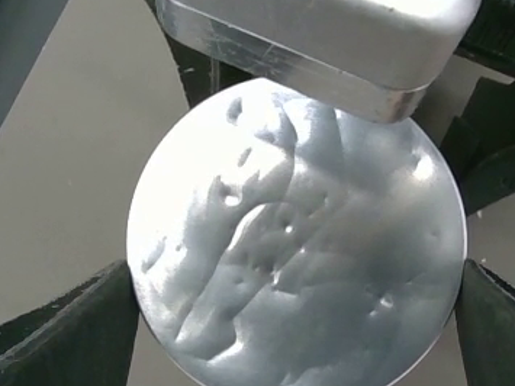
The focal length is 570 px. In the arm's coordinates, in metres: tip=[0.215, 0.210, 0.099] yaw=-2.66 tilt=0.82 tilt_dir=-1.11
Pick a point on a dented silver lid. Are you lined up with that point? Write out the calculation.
Dented silver lid: at (292, 264)
Where the gripper would land if lowered straight down: (299, 280)
Gap right in the picture ≈ -0.003 m
Gap up in the picture ≈ 0.006 m
Picture right, in the arm's axes = (cos(yaw), sin(yaw)) = (cos(-2.66), sin(-2.66)) = (-0.886, -0.463)
Picture up, in the arm's axes = (-sin(yaw), cos(yaw)) = (0.463, -0.886)
Move = gap right · picture right + gap up · picture up = -0.003 · (-0.886, -0.463) + 0.006 · (0.463, -0.886) = (0.005, -0.004) m
New position = tip + move = (0.215, 0.210) + (0.005, -0.004) = (0.220, 0.206) m
Distance to move = √(0.005² + (-0.004)²) = 0.006 m
Lined up (within 0.02 m)? 0.006 < 0.02, so yes
